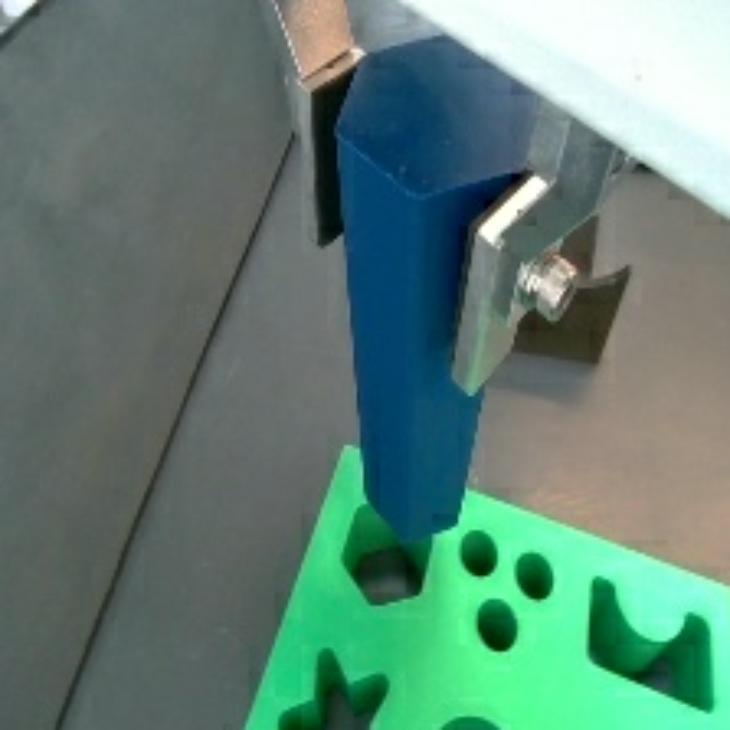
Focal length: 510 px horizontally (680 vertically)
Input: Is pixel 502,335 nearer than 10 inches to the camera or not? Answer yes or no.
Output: Yes
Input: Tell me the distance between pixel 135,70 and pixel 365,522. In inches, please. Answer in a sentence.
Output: Pixel 135,70 and pixel 365,522 sit about 14.3 inches from each other.
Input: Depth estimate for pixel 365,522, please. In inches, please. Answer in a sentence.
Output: The distance between the camera and pixel 365,522 comes out to 12.5 inches.
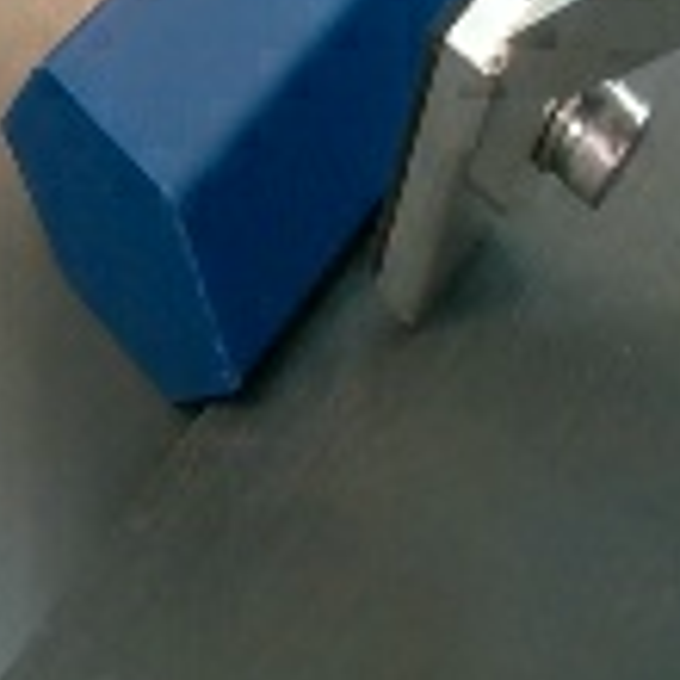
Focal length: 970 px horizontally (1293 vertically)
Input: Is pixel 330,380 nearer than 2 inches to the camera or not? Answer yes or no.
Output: No
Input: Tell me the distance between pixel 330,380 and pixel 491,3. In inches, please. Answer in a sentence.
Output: Pixel 330,380 and pixel 491,3 sit about 1.7 inches from each other.
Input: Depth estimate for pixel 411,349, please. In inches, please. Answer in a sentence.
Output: The distance between the camera and pixel 411,349 comes out to 5.2 inches.
